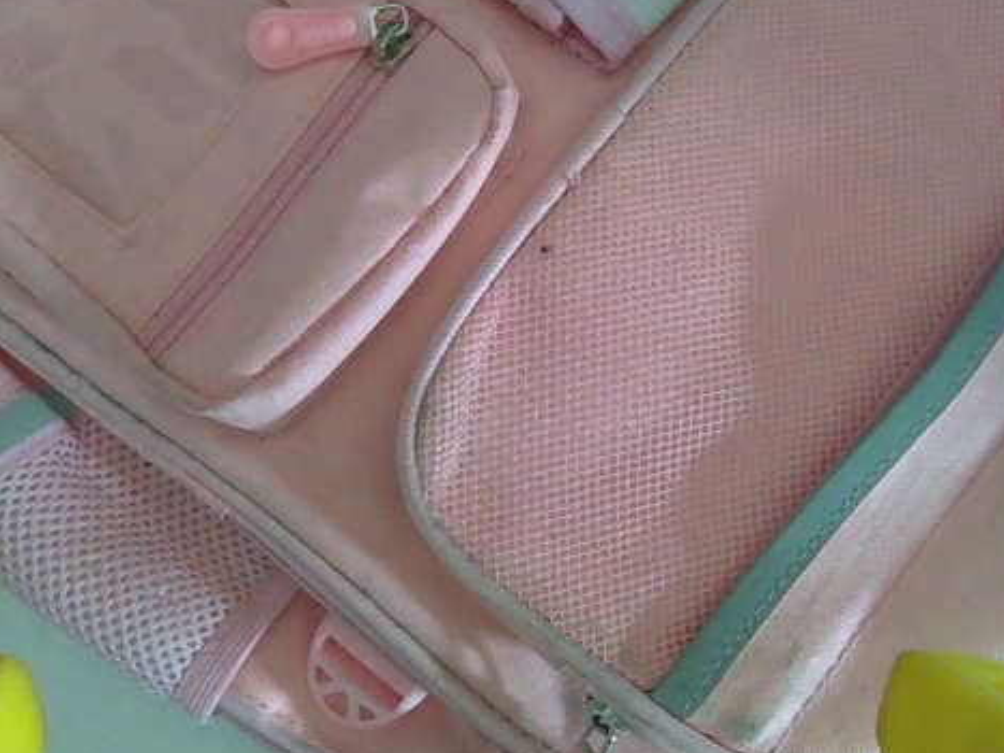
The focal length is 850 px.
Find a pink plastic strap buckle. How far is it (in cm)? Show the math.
Position in the image: (362, 691)
Edge pixels: (312, 646), (395, 720)
Size in pixels = √((395 − 312)² + (720 − 646)²) = 111 px
Actual size ≈ 2.8 cm
Distance = focal length × actual size / size in pixels = 850 × 2.8 / 111 = 21.4 cm
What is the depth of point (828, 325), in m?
0.19
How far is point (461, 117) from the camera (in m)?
0.20
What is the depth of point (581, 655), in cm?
17.6
